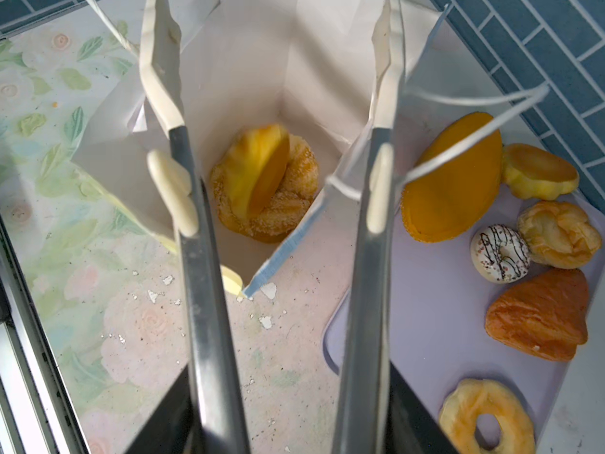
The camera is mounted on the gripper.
1. If a crop mistakenly cut the iced doughnut out of the photo, which half was kept, right or left?
left
2. If a hook dragged the croissant horizontally until it reached the nearer side edge of the picture, would it move right or left?
right
